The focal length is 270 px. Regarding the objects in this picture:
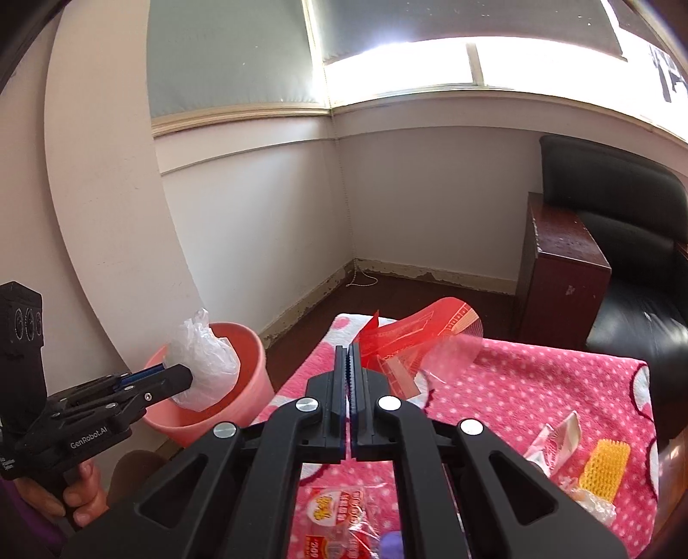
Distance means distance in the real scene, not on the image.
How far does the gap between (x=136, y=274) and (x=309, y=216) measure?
90.9cm

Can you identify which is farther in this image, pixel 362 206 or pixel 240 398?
pixel 362 206

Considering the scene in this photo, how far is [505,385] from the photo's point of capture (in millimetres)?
263

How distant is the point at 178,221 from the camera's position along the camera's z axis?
735 millimetres

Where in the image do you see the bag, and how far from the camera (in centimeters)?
(201, 366), 15.5 centimeters

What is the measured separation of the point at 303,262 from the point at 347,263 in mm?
376

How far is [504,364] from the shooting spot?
0.284m

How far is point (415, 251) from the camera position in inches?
54.96

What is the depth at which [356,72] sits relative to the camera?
107.1 cm

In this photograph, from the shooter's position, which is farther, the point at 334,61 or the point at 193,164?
the point at 334,61

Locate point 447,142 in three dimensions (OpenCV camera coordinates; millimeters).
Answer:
(456, -628, 995)

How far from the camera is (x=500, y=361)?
0.947ft

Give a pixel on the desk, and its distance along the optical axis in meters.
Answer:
[537, 387], 0.245 meters

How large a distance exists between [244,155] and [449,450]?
1071 mm

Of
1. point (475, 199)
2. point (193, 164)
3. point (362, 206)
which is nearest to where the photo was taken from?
point (193, 164)

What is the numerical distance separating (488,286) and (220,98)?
58.50 inches

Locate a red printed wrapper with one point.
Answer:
(412,336)

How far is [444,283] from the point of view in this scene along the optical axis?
138.3 cm

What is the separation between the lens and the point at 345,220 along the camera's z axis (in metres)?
1.507

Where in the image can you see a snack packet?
(339, 524)

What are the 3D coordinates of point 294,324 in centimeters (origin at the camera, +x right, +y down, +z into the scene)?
(-24.9, 20.3, 127.2)
